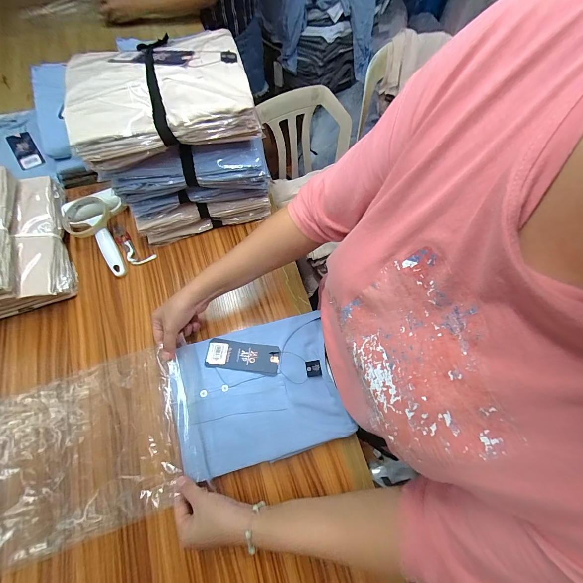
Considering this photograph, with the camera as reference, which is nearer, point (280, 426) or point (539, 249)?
point (539, 249)

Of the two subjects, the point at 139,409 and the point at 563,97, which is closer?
the point at 563,97

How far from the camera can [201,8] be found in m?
0.894

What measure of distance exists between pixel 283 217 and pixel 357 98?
1.538 m

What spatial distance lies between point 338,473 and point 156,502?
262 mm

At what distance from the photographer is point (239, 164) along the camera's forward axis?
470 millimetres

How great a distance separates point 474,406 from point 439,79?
22.8 centimetres

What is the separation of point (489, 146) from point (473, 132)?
16 mm

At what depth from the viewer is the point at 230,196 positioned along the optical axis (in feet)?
1.785

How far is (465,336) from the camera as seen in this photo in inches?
7.83

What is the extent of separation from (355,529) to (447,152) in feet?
1.203

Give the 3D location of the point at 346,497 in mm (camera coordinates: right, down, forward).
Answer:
(65, 243, 337)

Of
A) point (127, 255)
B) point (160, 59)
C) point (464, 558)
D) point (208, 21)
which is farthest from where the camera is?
point (208, 21)

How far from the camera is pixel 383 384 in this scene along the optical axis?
0.252 m

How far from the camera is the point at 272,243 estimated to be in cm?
41.2

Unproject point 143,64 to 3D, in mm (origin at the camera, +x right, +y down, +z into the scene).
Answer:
(-209, -322, 404)

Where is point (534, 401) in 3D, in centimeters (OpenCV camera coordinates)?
(13.4, 6.1, 15.8)

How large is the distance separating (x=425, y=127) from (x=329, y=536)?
15.74 inches

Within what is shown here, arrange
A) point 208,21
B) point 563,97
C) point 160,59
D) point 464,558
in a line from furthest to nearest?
point 208,21 > point 160,59 > point 464,558 > point 563,97

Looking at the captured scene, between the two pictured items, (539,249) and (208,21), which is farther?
(208,21)

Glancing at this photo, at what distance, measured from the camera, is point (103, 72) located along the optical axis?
0.405 meters

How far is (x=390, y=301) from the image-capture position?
0.825ft

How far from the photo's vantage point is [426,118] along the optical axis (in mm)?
206
